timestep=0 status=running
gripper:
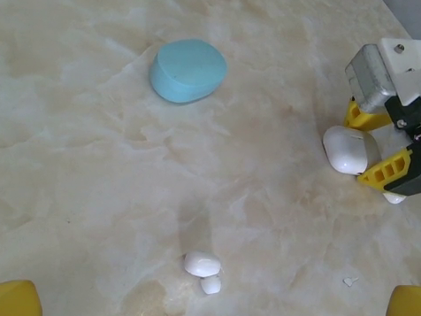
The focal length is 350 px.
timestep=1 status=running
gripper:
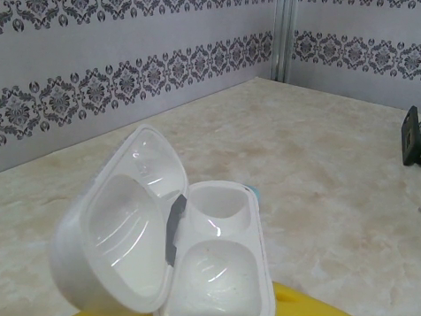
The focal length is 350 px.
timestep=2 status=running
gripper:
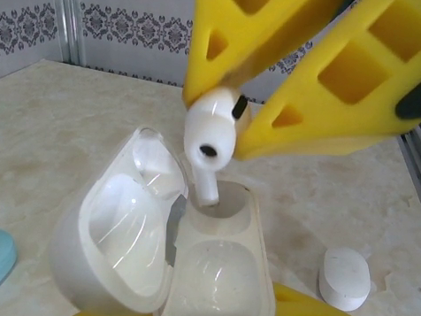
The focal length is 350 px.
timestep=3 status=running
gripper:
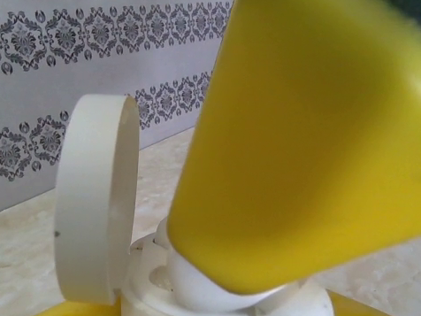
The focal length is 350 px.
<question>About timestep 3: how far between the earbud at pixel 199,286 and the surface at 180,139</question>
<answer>approx. 62.2 cm</answer>
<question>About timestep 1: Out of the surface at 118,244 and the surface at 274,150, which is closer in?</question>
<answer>the surface at 118,244</answer>
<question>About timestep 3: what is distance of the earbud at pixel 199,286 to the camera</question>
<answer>approx. 5.5 cm</answer>
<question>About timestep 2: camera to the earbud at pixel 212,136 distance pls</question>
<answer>approx. 7.4 cm</answer>
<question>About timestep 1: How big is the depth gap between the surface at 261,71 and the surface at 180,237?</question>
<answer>approx. 79.4 cm</answer>
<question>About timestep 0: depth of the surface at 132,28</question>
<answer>approx. 27.6 cm</answer>
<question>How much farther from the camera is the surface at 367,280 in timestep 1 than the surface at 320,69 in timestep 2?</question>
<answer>22.5 cm</answer>
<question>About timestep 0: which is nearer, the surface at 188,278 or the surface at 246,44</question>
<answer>the surface at 188,278</answer>
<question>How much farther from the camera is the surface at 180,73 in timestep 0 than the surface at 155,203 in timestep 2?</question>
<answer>16.6 cm</answer>
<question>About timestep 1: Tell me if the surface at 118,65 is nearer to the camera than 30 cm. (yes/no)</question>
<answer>no</answer>
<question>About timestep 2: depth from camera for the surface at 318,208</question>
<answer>approx. 41.0 cm</answer>
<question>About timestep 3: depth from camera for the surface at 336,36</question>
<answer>approx. 2.9 cm</answer>
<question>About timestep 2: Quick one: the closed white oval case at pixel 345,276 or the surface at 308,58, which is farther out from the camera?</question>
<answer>the closed white oval case at pixel 345,276</answer>
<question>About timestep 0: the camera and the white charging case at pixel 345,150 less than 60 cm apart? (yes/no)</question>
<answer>yes</answer>
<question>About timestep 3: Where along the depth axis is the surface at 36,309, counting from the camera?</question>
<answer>approx. 29.6 cm</answer>
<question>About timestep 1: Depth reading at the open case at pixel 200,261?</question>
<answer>approx. 7.2 cm</answer>
